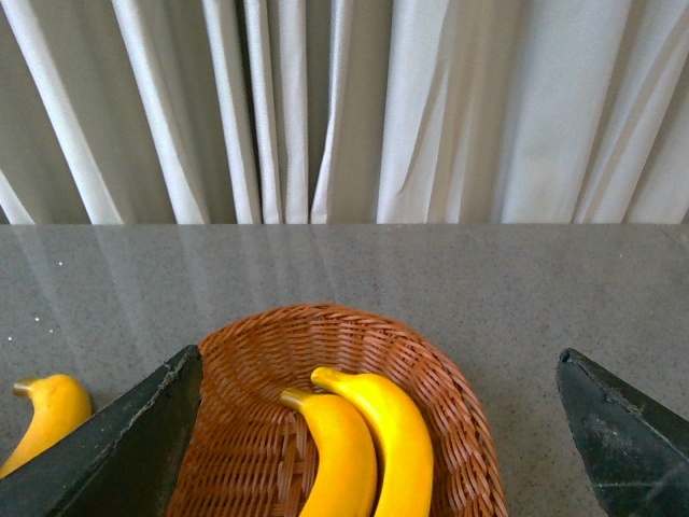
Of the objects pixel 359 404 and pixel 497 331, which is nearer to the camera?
pixel 359 404

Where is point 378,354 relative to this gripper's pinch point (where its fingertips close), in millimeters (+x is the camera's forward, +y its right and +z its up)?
(258, 20, -54)

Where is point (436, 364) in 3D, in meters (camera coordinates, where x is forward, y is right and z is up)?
(0.320, 0.069, -0.075)

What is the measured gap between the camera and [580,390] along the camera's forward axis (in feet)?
0.299

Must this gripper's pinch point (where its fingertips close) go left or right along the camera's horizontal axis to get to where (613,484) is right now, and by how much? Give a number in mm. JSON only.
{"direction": "right", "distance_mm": 44}

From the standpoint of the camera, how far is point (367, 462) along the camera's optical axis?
0.865ft

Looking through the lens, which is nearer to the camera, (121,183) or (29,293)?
(29,293)

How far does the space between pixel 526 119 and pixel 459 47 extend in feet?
0.429

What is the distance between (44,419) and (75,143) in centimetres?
40.5

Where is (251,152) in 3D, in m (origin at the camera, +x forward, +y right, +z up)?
(0.597, -0.130, 0.155)

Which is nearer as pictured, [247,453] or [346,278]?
[247,453]

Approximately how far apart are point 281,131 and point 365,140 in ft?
0.371

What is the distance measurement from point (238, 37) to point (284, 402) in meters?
0.433

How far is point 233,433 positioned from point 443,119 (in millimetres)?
417

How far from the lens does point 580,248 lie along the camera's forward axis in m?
0.570

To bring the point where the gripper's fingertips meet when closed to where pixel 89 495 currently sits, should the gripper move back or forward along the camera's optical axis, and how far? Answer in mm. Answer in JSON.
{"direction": "back", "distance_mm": 39}

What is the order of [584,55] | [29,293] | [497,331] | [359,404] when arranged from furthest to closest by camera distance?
[29,293] > [584,55] > [497,331] > [359,404]

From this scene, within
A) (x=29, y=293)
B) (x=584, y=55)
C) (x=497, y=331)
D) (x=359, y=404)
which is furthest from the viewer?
(x=29, y=293)

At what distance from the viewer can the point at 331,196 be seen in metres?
0.618

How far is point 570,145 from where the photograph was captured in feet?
1.774

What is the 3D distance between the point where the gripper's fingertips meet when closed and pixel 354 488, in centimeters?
18.1

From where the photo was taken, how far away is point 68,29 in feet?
1.712

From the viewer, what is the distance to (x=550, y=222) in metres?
0.622

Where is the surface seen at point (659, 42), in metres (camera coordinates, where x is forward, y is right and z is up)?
(0.461, 0.341, 0.240)

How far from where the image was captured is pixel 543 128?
0.536 m

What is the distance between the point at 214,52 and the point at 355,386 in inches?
16.95

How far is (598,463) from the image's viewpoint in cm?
8.6
